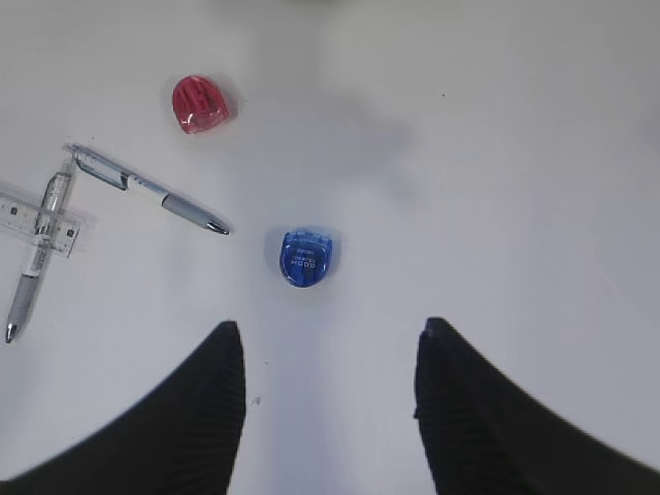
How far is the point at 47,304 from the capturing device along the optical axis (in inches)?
15.96

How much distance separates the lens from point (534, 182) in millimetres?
378

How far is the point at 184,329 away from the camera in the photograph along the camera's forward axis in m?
0.395

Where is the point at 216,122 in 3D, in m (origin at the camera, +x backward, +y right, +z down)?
(-0.395, -0.090, -0.082)

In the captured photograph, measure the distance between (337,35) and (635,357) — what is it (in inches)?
12.77

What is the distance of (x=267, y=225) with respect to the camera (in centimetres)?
39.4

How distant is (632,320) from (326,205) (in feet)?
0.776

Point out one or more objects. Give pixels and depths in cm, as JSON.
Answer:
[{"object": "blue pencil sharpener", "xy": [307, 257], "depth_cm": 37.1}, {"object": "desk", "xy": [516, 186], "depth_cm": 37.9}]

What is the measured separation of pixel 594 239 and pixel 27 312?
43.8 cm

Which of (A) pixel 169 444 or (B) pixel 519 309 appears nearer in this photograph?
(A) pixel 169 444

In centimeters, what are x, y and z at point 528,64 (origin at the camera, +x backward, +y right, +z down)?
(-38.3, 14.7, -12.3)

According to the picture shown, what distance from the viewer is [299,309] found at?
1.272 ft

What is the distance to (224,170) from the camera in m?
0.399

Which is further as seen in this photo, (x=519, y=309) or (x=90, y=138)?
(x=90, y=138)

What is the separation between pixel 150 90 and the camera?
1.339ft

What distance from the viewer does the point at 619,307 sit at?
36.7 cm

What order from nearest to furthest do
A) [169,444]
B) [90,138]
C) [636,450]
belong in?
[169,444], [636,450], [90,138]

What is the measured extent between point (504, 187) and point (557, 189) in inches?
1.47
